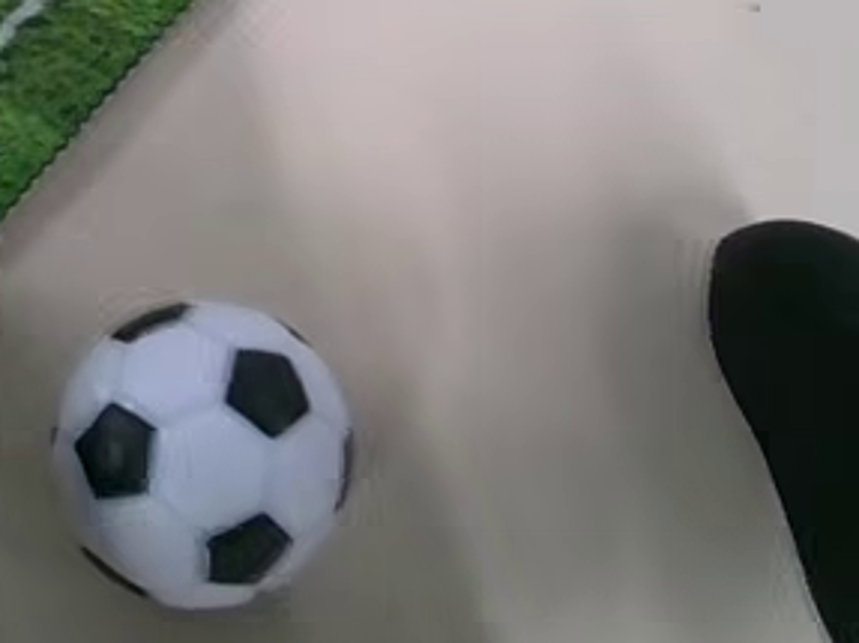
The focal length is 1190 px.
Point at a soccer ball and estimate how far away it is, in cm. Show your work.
Pixel: (202, 456)
Edge pixels: (153, 308), (257, 592)
Size in pixels = sqrt((257 - 153)**2 + (592 - 308)**2) = 302 px
True size ~ 2.3 cm
Distance = focal length * true size / size in pixels = 1190 * 2.3 / 302 = 9.1 cm
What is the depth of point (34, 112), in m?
0.104
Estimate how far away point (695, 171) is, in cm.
11.4
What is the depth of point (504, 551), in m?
0.099
